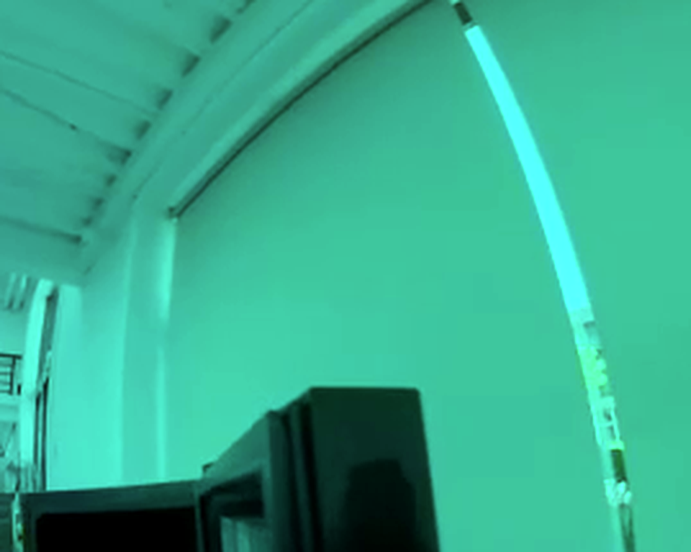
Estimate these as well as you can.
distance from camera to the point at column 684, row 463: 46 centimetres.
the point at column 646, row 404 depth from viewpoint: 54 centimetres.
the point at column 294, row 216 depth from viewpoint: 142 centimetres.
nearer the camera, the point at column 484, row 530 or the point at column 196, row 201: The point at column 484, row 530.
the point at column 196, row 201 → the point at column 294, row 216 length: 91 centimetres.
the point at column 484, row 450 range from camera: 72 centimetres.
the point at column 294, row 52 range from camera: 157 centimetres.
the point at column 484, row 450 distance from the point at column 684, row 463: 39 centimetres.
